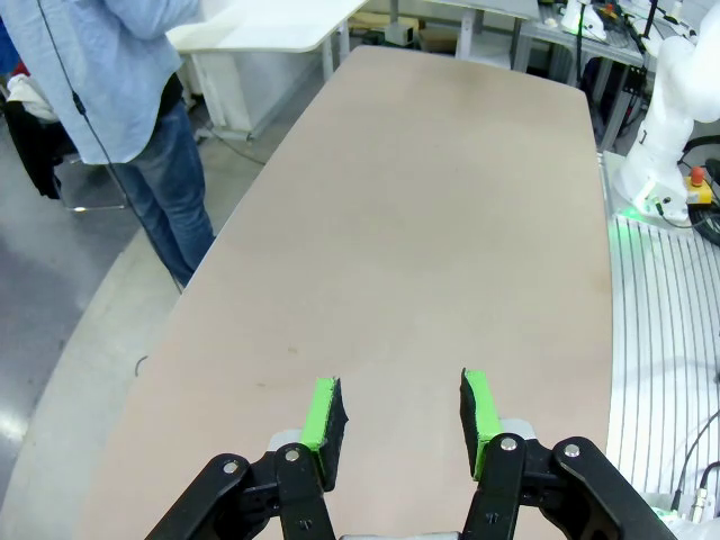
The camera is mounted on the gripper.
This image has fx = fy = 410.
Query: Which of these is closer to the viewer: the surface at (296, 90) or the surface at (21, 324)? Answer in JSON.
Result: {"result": "surface at (21, 324)"}
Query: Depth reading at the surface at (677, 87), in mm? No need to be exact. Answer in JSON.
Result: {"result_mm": 544}
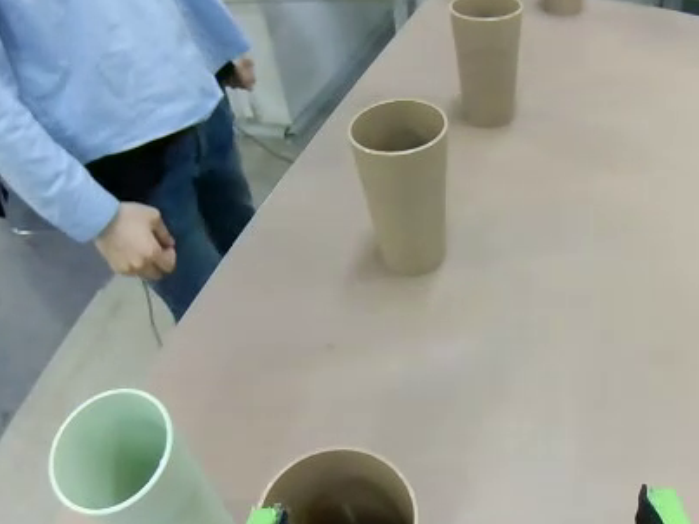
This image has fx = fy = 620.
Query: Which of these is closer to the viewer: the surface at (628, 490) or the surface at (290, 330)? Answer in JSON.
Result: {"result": "surface at (628, 490)"}
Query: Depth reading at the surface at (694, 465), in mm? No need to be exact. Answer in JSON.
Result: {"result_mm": 435}
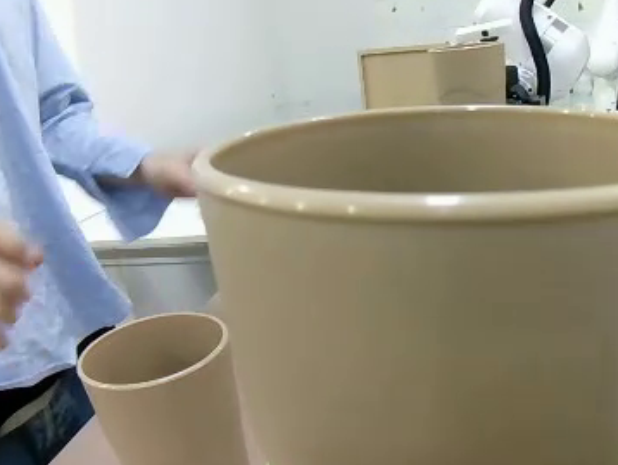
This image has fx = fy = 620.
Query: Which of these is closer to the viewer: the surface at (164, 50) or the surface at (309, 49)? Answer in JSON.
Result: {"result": "surface at (164, 50)"}
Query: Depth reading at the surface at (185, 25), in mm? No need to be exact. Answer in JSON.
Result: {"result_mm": 2506}
